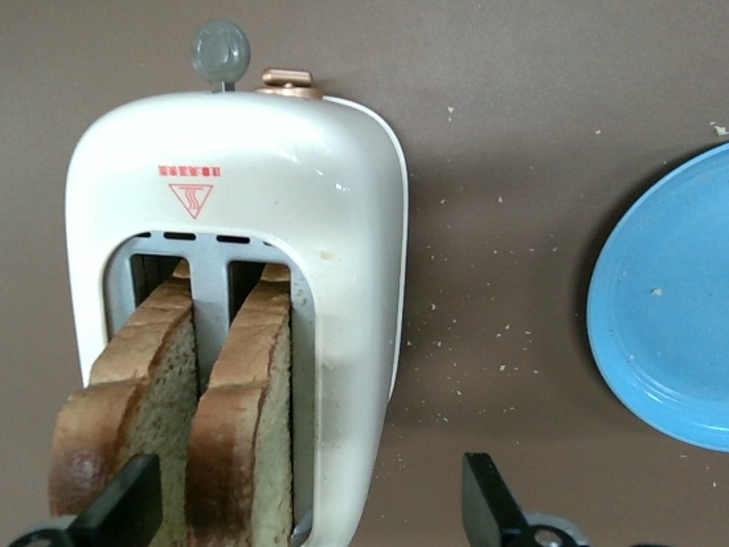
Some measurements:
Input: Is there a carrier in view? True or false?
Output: false
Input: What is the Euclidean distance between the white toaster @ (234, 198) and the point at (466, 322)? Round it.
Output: approx. 22 cm
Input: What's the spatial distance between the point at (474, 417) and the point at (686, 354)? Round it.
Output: approx. 14 cm
